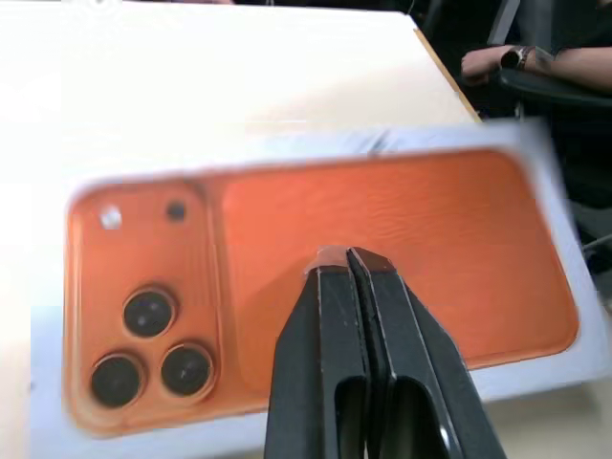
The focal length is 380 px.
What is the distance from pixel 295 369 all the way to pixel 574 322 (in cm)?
10.1

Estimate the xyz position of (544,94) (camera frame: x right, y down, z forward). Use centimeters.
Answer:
(49.9, -28.7, 77.9)

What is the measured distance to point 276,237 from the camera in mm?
114

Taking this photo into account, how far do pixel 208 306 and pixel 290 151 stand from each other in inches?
2.24

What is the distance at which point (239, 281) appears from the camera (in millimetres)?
110

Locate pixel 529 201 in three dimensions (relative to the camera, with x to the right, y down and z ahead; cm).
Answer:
(7.5, -1.0, 12.6)

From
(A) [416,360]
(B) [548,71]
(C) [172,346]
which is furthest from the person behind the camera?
(B) [548,71]

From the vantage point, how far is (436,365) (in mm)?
61

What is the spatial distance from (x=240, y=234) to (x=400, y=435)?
72 mm

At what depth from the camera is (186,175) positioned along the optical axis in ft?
0.404

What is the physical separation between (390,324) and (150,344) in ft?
0.235

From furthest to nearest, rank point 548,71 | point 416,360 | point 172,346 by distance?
point 548,71
point 172,346
point 416,360

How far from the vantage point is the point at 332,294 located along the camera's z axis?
72 millimetres

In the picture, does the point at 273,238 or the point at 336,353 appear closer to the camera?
the point at 336,353

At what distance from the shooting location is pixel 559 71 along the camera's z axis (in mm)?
795

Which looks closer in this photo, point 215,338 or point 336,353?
point 336,353

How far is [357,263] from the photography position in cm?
8.2

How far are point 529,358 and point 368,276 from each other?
0.226 ft

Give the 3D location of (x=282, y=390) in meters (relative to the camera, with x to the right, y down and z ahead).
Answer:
(-0.004, 0.025, 0.059)

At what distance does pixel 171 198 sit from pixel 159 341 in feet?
0.141

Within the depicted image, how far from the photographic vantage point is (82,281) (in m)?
0.111

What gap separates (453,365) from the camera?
6.2cm

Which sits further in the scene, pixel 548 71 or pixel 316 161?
pixel 548 71
